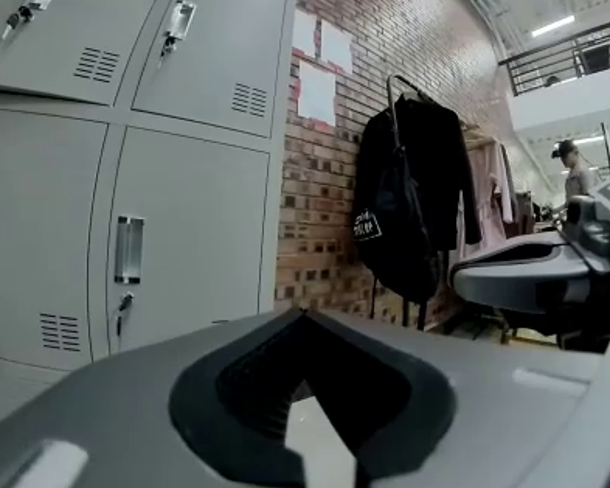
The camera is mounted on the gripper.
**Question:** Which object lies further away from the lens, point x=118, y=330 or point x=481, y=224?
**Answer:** Looks like point x=481, y=224.

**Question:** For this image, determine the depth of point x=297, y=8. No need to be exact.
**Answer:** Its depth is about 31 inches.

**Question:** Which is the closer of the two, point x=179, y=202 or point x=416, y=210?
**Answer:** It's point x=179, y=202.

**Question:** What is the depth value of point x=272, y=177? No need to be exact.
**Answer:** 17 inches, roughly.

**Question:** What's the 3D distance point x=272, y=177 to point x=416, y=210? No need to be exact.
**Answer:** Straight line: 21 inches.

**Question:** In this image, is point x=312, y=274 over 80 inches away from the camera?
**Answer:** No

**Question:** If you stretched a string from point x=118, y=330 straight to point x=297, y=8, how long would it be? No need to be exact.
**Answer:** ~55 inches

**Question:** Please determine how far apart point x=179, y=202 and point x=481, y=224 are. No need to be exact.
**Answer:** They're about 60 inches apart.

